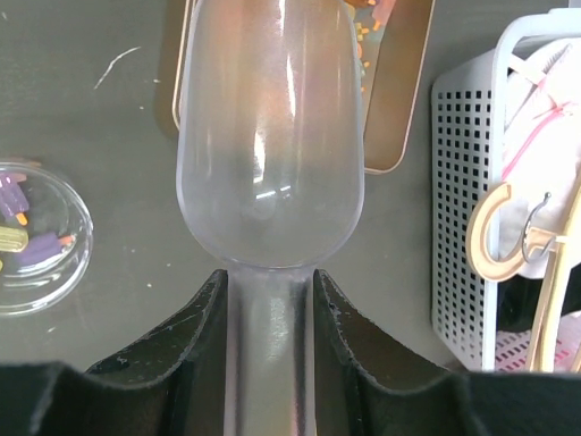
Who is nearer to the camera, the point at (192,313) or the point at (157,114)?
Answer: point at (192,313)
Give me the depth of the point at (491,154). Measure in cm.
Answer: 33.6
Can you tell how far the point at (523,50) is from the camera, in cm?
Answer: 37.2
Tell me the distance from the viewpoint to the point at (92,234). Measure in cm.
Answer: 30.6
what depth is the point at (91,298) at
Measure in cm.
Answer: 31.4
